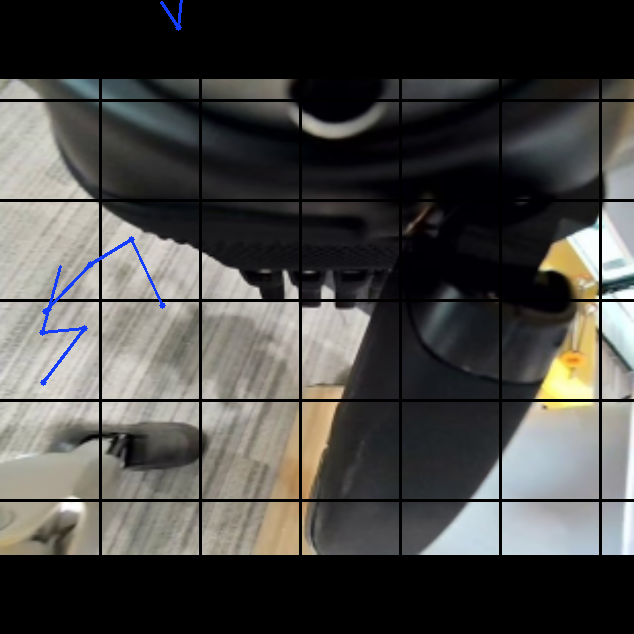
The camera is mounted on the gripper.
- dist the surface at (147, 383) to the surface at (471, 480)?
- About 55.0 cm.
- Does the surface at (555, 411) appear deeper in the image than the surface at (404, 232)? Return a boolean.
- True
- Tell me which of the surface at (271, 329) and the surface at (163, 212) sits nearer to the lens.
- The surface at (163, 212).
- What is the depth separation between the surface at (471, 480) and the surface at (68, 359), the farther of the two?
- About 39.9 cm.
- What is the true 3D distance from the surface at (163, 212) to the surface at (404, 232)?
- About 4.9 cm.
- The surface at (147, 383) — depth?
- About 50.4 cm.
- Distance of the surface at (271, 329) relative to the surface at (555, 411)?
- About 48.7 cm.
